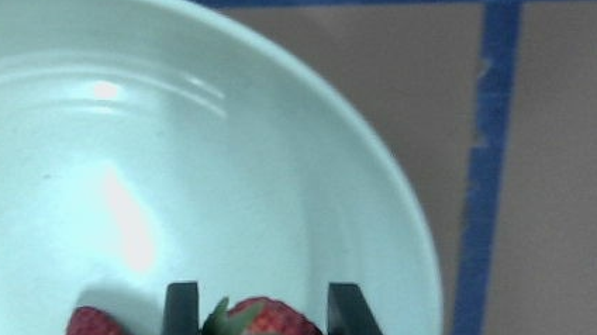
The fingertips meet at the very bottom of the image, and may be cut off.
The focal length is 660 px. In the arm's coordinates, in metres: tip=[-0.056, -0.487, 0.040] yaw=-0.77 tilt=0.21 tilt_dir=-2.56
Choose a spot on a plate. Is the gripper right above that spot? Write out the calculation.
Plate: at (11, 149)
Going straight down, the gripper lands at: (265, 324)
Error right in the image ≈ -0.073 m
Error up in the image ≈ 0.029 m
Image right, in the arm's axes = (cos(yaw), sin(yaw)) = (cos(-0.77), sin(-0.77)) = (0.718, -0.696)
Image up, in the arm's axes = (-sin(yaw), cos(yaw)) = (0.696, 0.718)
Move = error right × image right + error up × image up = -0.073 × (0.718, -0.696) + 0.029 × (0.696, 0.718) = (-0.032, 0.072) m
Goal = tip + move = (-0.056, -0.487) + (-0.032, 0.072) = (-0.088, -0.415) m
Length of the move = √((-0.032)² + 0.072²) = 0.079 m
Lined up (within 0.02 m)? 0.079 ≥ 0.02, so no
